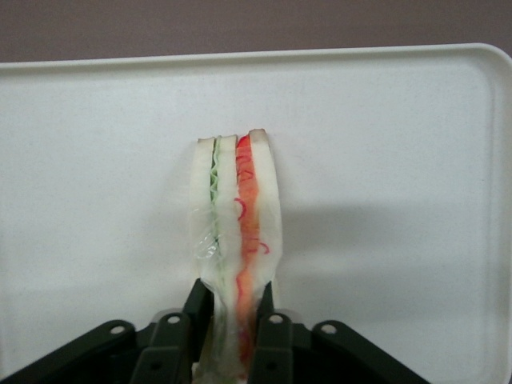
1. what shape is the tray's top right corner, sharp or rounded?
It's rounded.
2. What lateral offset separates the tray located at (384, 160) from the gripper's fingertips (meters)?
Right: 0.100 metres.
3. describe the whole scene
A sandwich with white bread and layers of green and orange-red filling stands on a plain off-white tray. Black gripper fingers come in from the bottom edge, one on each side of it. Beyond the tray's far rim is a plain brownish surface.
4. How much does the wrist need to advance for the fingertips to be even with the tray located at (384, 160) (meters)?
Around 0.064 metres.
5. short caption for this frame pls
Gripper at a sandwich on a white tray
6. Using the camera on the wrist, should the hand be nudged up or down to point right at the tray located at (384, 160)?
Up.
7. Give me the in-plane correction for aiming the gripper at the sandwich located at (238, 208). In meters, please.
Right: 0.002 metres; up: 0.048 metres.
